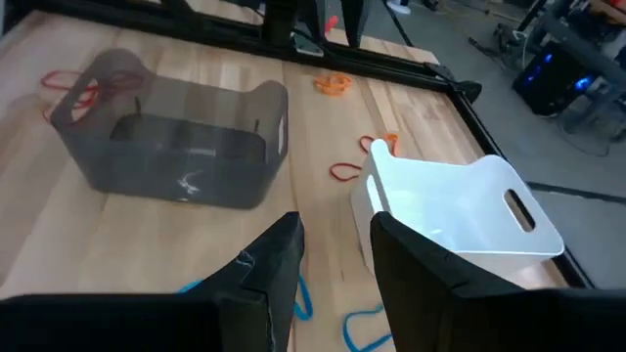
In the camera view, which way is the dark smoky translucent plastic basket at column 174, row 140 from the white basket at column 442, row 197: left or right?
left

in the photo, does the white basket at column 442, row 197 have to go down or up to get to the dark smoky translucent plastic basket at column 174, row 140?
up

